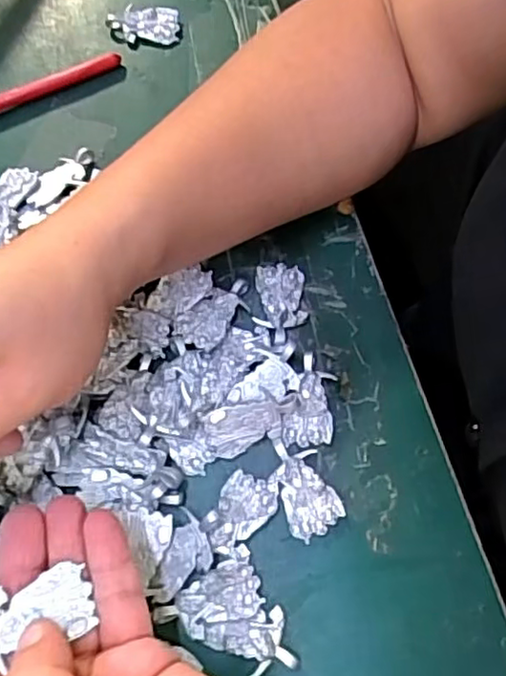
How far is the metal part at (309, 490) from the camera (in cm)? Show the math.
Edges: (275, 446), (344, 518)
Actual span ≈ 4.4 cm
Span in the image = √((344 - 275)² + (518 - 446)²) = 100 px
Focal length ≈ 640 px
Distance from the camera = focal length · actual span / span in the image = 640 · 4.4 / 100 = 28.2 cm
